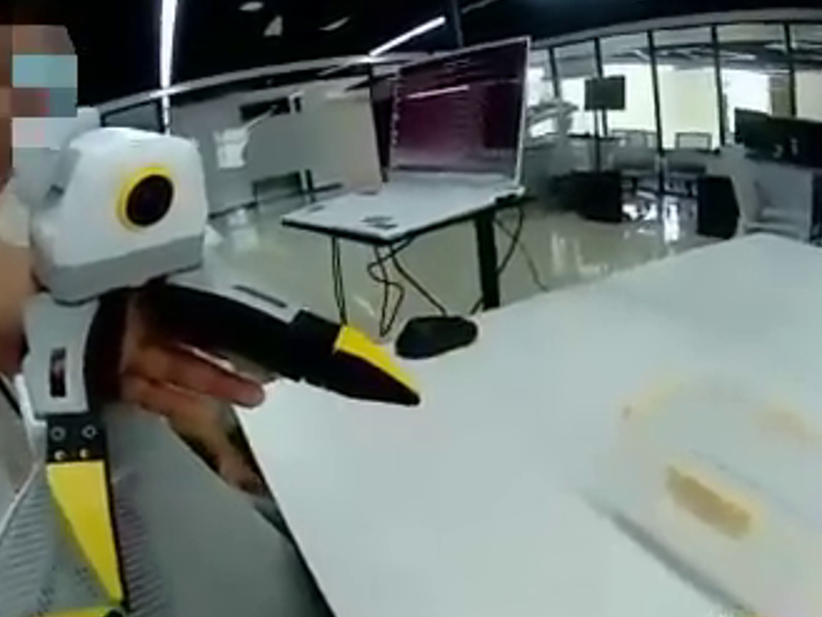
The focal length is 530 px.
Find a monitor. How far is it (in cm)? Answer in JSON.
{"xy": [455, 101], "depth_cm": 80.8}
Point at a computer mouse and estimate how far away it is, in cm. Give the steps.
Position in the image: (428, 338)
Endpoints: (397, 341), (477, 332)
Size in pixels = √((477 − 397)² + (341 − 332)²) = 81 px
Actual size ≈ 9.8 cm
Distance from the camera = focal length × actual size ÷ size in pixels = 530 × 9.8 ÷ 81 = 64.1 cm
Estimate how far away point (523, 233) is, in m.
4.42
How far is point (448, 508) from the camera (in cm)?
37.2
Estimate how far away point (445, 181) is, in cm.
85.3
